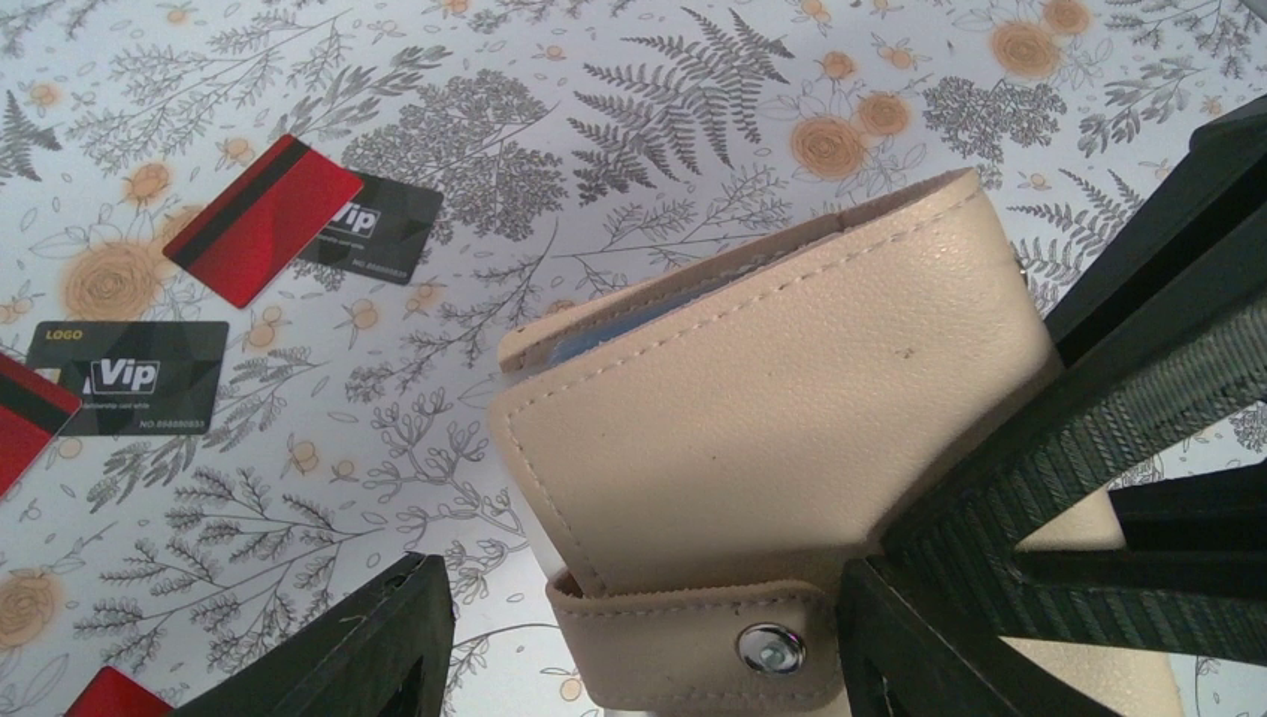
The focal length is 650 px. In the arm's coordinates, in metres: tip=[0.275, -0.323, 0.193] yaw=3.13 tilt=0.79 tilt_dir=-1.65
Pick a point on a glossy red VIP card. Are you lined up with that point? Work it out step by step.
Glossy red VIP card: pixel (292, 190)
Spot straight below the gripper: (647, 590)
Offset right in the picture ≈ -0.165 m
Offset up in the picture ≈ 0.190 m
Picture right, in the arm's axes = (cos(yaw), sin(yaw)) = (cos(3.13), sin(3.13)) = (-1.000, 0.012)
Picture up, in the arm's axes = (-sin(yaw), cos(yaw)) = (-0.012, -1.000)
Move = offset right × picture right + offset up × picture up = -0.165 × (-1.000, 0.012) + 0.190 × (-0.012, -1.000) = (0.163, -0.192) m
New position = tip + move = (0.275, -0.323) + (0.163, -0.192) = (0.438, -0.515) m
Length of the move = √(0.163² + (-0.192)²) = 0.252 m
Lined up (within 0.02 m)? 0.252 ≥ 0.02, so no
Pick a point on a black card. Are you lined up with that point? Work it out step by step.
Black card: pixel (138, 369)
Spot straight below the gripper: (647, 590)
Offset right in the picture ≈ -0.218 m
Offset up in the picture ≈ 0.094 m
Picture right, in the arm's axes = (cos(yaw), sin(yaw)) = (cos(3.13), sin(3.13)) = (-1.000, 0.012)
Picture up, in the arm's axes = (-sin(yaw), cos(yaw)) = (-0.012, -1.000)
Move = offset right × picture right + offset up × picture up = -0.218 × (-1.000, 0.012) + 0.094 × (-0.012, -1.000) = (0.217, -0.097) m
New position = tip + move = (0.275, -0.323) + (0.217, -0.097) = (0.492, -0.420) m
Length of the move = √(0.217² + (-0.097)²) = 0.238 m
Lined up (within 0.02 m)? 0.238 ≥ 0.02, so no
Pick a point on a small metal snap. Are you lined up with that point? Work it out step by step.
Small metal snap: pixel (771, 649)
Spot straight below the gripper: (647, 590)
Offset right in the picture ≈ 0.018 m
Offset up in the picture ≈ -0.008 m
Picture right, in the arm's axes = (cos(yaw), sin(yaw)) = (cos(3.13), sin(3.13)) = (-1.000, 0.012)
Picture up, in the arm's axes = (-sin(yaw), cos(yaw)) = (-0.012, -1.000)
Move = offset right × picture right + offset up × picture up = 0.018 × (-1.000, 0.012) + (-0.008) × (-0.012, -1.000) = (-0.018, 0.008) m
New position = tip + move = (0.275, -0.323) + (-0.018, 0.008) = (0.257, -0.315) m
Length of the move = √((-0.018)² + 0.008²) = 0.01970 m
Lined up (within 0.02 m)? 0.01970 < 0.02, so yes
